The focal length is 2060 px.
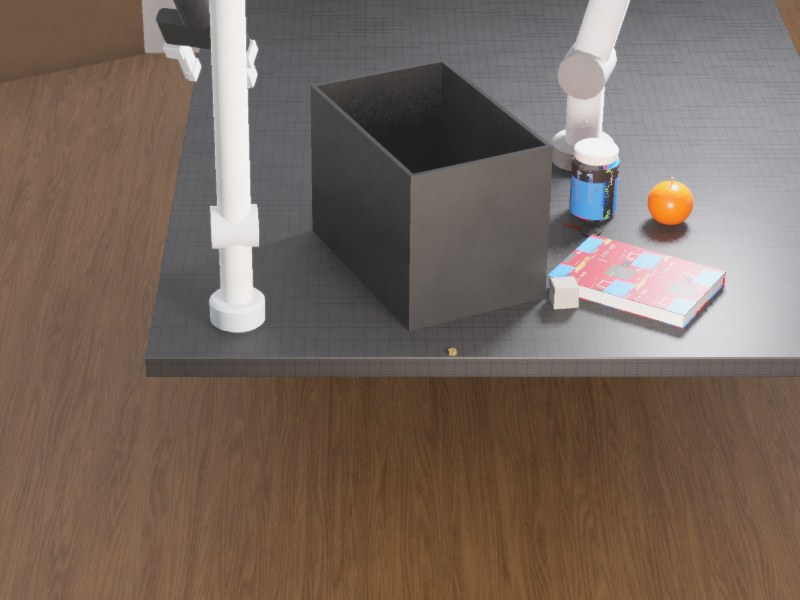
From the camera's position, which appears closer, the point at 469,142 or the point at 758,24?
the point at 469,142

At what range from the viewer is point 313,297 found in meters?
2.699

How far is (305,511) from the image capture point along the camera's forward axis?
11.190 feet

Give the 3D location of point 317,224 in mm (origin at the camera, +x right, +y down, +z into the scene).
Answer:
(-114, -104, 2836)

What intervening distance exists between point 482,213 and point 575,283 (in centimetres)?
17.2

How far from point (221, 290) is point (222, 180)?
0.164m

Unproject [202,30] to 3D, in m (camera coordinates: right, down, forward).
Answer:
(-0.255, -0.348, 2.660)

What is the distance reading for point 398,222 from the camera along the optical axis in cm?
258.1

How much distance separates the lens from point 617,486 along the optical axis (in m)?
3.480

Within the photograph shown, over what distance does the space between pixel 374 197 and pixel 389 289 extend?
0.121m

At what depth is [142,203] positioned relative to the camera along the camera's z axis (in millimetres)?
4357

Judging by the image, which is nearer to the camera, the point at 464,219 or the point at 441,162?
the point at 464,219

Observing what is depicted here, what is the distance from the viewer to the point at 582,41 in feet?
9.638

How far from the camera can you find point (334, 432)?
361.4cm

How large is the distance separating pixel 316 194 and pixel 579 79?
1.411 feet

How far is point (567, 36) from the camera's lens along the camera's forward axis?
3.461 m

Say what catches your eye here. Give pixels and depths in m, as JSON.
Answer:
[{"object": "book", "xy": [640, 280], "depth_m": 2.705}]

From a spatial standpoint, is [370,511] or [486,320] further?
[370,511]
